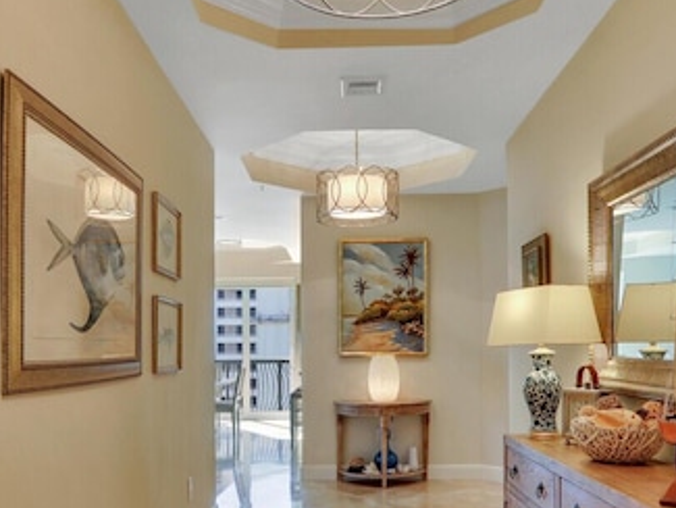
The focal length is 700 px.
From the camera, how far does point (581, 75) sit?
11.4 ft

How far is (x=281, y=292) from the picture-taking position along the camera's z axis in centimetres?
1183

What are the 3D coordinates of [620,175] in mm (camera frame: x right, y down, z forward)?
(1088, -291, 2818)

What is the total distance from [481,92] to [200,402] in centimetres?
248

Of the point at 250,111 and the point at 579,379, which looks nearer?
the point at 579,379

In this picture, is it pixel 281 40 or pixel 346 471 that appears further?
pixel 346 471

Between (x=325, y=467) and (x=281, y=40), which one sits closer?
(x=281, y=40)

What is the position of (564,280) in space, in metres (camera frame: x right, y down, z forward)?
(1.16, 0.14, 3.68)

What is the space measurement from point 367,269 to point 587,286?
3.45 metres

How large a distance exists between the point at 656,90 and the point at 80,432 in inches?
93.0

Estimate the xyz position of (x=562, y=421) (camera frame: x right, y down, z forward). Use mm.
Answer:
(1070, 807, 3354)

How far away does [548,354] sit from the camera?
10.6 feet

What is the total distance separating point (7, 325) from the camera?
1.84m

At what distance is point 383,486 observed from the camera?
5.82 metres

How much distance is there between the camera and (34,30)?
2.09 meters

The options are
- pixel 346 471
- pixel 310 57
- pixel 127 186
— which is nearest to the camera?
pixel 127 186

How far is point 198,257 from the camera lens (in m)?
4.44

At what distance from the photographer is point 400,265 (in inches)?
257

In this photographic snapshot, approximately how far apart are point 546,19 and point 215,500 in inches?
142

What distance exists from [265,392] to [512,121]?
323 inches

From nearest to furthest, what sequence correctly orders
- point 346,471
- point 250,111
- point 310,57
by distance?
1. point 310,57
2. point 250,111
3. point 346,471

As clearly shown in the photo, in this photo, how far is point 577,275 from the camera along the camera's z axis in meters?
3.47

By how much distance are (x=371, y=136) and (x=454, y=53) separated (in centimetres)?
238
